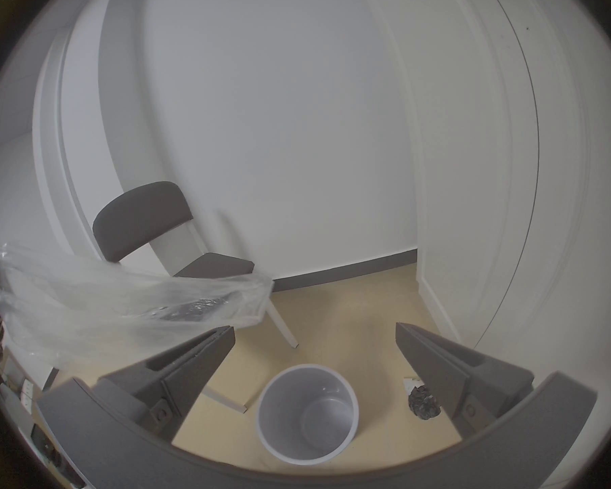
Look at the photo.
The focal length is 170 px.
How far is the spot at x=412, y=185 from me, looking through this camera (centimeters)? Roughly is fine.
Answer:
67 cm, roughly.
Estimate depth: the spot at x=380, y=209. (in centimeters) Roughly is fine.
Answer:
Roughly 74 cm.
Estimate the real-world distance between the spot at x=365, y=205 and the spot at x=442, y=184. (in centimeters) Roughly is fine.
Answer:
About 41 cm, straight-line.
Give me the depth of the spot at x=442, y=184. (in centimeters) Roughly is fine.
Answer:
About 34 cm from the camera.
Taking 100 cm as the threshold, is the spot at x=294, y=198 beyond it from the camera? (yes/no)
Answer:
no
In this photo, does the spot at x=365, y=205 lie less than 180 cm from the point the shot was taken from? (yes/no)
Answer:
yes
